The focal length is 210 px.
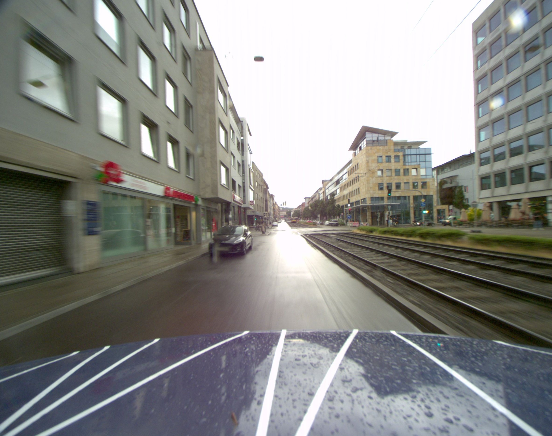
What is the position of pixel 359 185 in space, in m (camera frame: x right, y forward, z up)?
(22.60, 56.22, 8.63)

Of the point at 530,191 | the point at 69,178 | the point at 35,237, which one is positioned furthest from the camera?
the point at 530,191

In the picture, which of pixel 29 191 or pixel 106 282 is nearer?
pixel 106 282

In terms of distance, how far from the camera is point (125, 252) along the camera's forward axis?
8.61 m

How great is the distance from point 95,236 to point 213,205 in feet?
37.8

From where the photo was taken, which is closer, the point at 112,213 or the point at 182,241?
the point at 112,213

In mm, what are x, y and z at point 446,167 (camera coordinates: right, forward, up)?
(49621, 59726, 14554)

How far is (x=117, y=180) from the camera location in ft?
23.3

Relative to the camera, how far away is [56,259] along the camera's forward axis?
20.6ft

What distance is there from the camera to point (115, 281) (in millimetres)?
5997

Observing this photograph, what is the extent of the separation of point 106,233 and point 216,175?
842cm

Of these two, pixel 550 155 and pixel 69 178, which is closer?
pixel 69 178

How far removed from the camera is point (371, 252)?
10.3 m

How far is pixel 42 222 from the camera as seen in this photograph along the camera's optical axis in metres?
6.48

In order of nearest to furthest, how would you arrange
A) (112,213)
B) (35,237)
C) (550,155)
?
1. (35,237)
2. (112,213)
3. (550,155)

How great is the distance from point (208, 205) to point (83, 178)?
10578 mm

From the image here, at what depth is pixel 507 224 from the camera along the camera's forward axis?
25072 mm

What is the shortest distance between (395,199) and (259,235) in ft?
132

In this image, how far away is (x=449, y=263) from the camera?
7268 millimetres

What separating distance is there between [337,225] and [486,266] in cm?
5463

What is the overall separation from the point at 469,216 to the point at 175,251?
39.6 meters

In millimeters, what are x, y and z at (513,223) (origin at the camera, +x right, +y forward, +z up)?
(26378, 22334, -632)

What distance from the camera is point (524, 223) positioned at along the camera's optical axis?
64.1 ft
